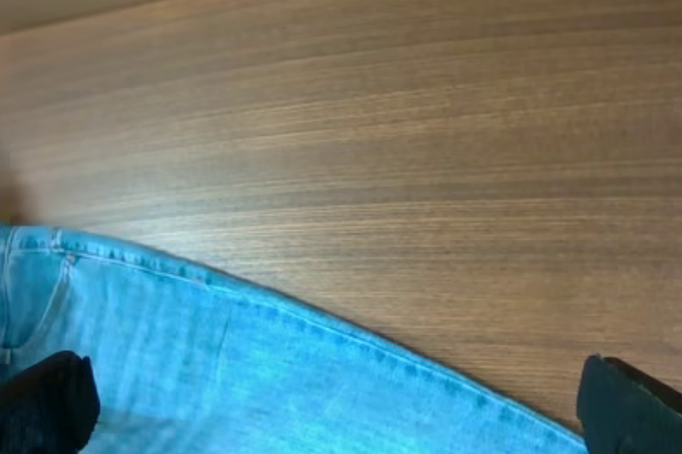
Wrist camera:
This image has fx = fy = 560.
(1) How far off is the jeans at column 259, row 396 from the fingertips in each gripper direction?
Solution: To get to the jeans at column 259, row 396: 5.8 centimetres to the left, 24.7 centimetres down and 23.4 centimetres forward.
